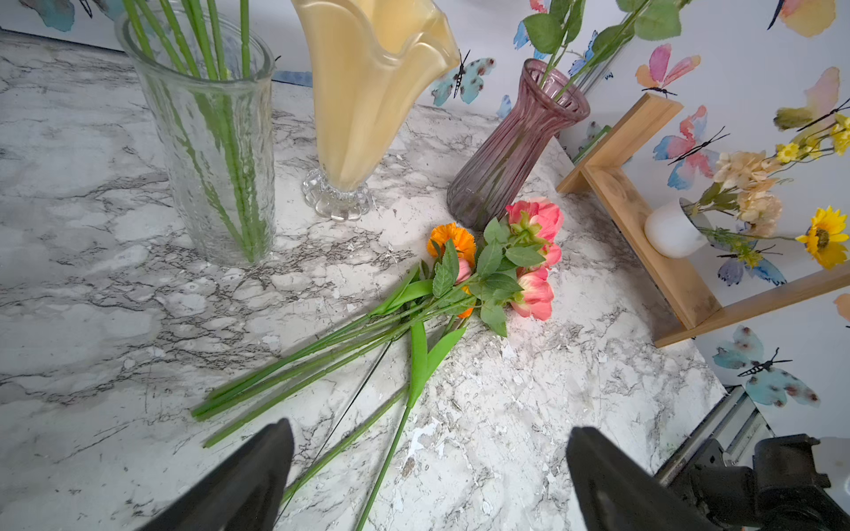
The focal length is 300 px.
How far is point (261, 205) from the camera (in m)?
0.271
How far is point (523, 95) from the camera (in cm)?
35.3
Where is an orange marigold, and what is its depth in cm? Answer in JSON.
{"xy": [446, 233], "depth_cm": 42.1}
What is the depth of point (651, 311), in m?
0.603
